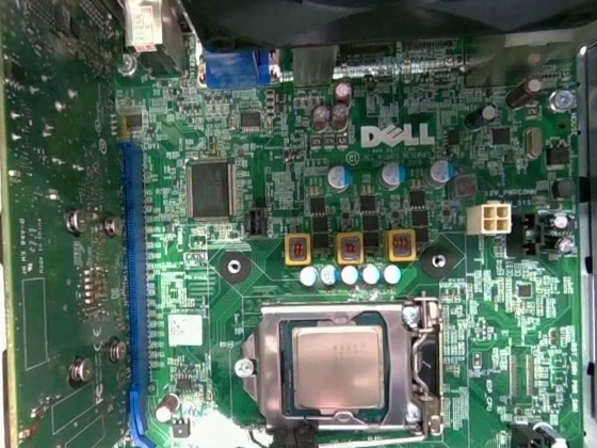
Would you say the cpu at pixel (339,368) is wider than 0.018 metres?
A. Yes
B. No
A
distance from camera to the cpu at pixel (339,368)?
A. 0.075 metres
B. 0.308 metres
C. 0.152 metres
C
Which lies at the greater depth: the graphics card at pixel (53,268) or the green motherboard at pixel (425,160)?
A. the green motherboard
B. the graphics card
A
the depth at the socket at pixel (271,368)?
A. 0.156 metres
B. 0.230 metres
A
